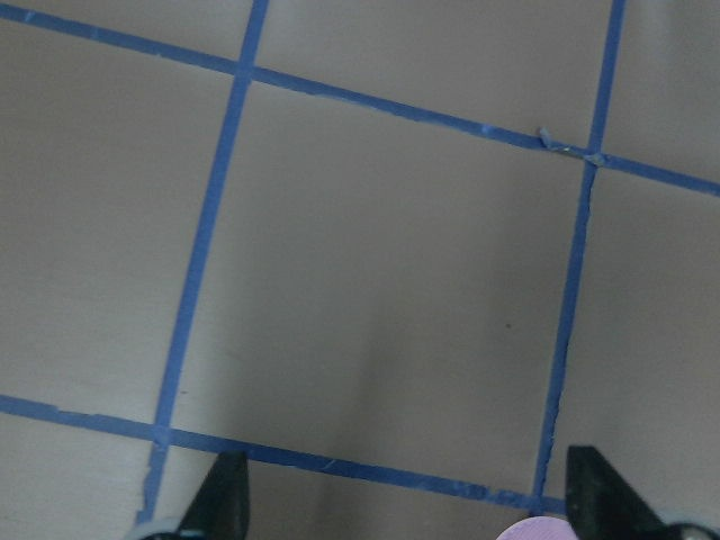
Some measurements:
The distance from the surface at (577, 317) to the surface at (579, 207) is 7.6 centimeters.
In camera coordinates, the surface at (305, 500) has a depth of 32.7 centimeters.
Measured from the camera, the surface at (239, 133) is 34.3 centimeters away.
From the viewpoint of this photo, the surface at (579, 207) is 36.2 centimeters away.
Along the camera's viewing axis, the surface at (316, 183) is 34.5 centimeters out.
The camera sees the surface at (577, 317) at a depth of 35.5 centimeters.
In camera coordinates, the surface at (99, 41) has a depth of 33.9 centimeters.
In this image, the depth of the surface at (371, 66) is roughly 35.6 centimeters.
